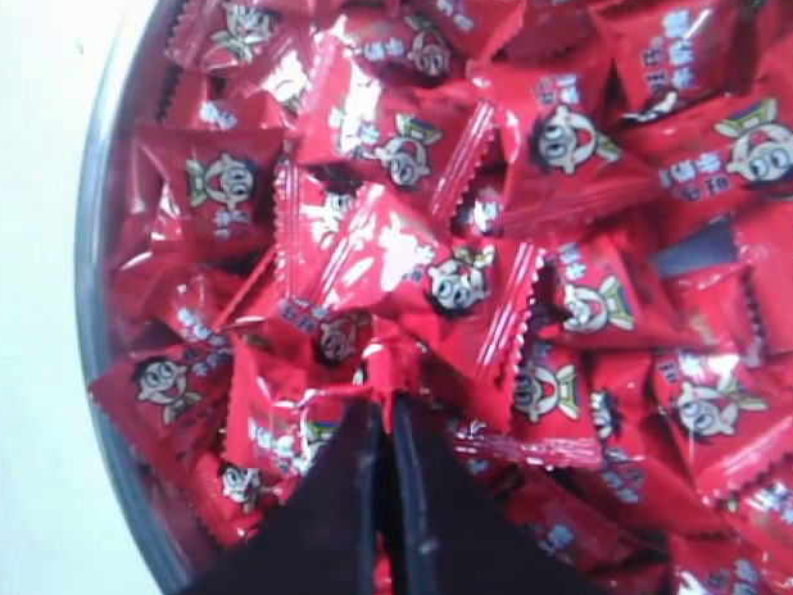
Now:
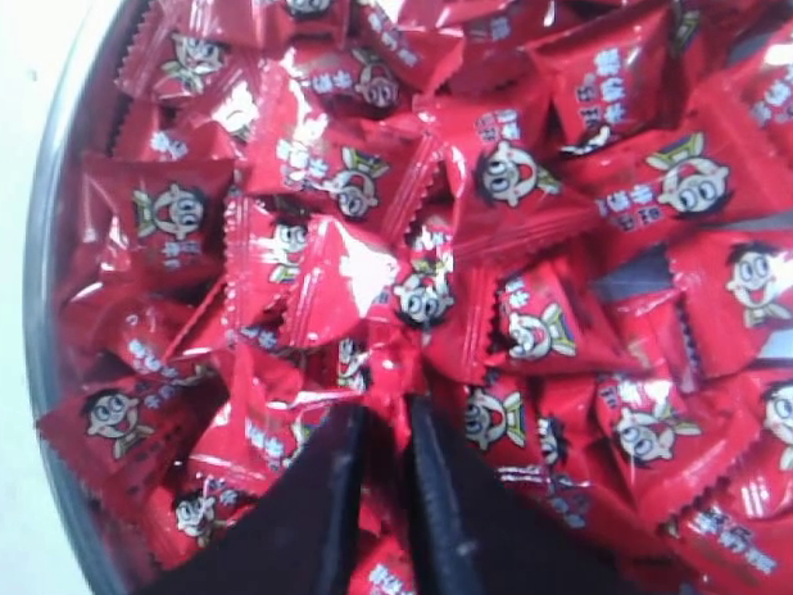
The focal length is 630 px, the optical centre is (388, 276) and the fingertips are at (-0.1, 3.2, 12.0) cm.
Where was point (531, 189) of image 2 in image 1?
[589, 155]
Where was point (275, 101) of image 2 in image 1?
[327, 69]
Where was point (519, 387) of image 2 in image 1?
[572, 360]
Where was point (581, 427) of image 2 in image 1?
[637, 402]
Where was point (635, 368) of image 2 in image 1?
[695, 344]
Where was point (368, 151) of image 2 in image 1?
[422, 119]
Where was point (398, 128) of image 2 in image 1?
[452, 95]
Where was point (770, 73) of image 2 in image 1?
out of view
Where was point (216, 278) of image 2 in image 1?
[266, 248]
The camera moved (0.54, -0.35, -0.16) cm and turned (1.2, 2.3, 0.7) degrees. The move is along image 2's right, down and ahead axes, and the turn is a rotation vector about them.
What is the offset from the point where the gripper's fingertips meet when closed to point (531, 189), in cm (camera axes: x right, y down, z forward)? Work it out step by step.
Match in image 1: (589, 155)
Lens distortion: small
Corrected for the turn = (589, 155) rotated by (-1.2, -2.3, -0.7) degrees = (559, 168)
Parallax in x = 559 - 531 = 28 px
Pixels from centre = 559 - 388 = 171 px
Depth = (focal length × move right - pixels from centre × move ahead) / parallax = (630 × 0.54 - 171 × (-0.16)) / 28 = (340.2 - (-27.36)) / 28 = 367.56 / 28 = 13.1 cm
Right of the camera = (x - centre x) × depth / focal length = (531 - 388) × 13.1 / 630 = 3.0 cm
Down from the camera = (y - centre y) × depth / focal length = (189 - 276) × 13.1 / 630 = -1.8 cm
From the fingertips = (right, down, depth) - fingertips = (3.0, -1.8, 13.1) - (-0.1, 3.2, 12.0) = (3.1, -5.0, 1.1) cm
Would the fingertips close on that exact spot? no
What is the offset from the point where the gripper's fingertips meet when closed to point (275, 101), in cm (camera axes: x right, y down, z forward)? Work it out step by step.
Match in image 1: (327, 69)
Lens distortion: small
Corrected for the turn = (327, 69) rotated by (-1.2, -2.3, -0.7) degrees = (299, 83)
Parallax in x = 299 - 275 = 24 px
Pixels from centre = 299 - 388 = -89 px
Depth = (focal length × move right - pixels from centre × move ahead) / parallax = (630 × 0.54 - (-89) × (-0.16)) / 24 = (340.2 - 14.24) / 24 = 325.96 / 24 = 13.6 cm
Right of the camera = (x - centre x) × depth / focal length = (275 - 388) × 13.6 / 630 = -2.4 cm
Down from the camera = (y - centre y) × depth / focal length = (101 - 276) × 13.6 / 630 = -3.8 cm
From the fingertips = (right, down, depth) - fingertips = (-2.4, -3.8, 13.6) - (-0.1, 3.2, 12.0) = (-2.3, -7.0, 1.6) cm
Would the fingertips close on that exact spot? no
